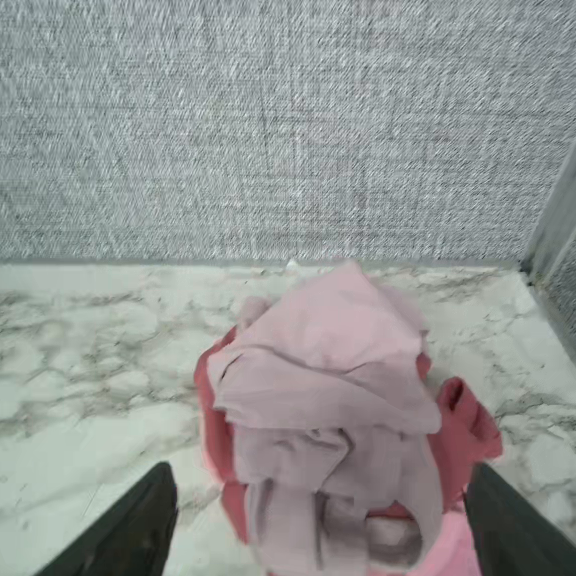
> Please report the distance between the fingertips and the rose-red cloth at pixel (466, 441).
20.4 cm
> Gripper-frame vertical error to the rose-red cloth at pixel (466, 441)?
12.4 cm down
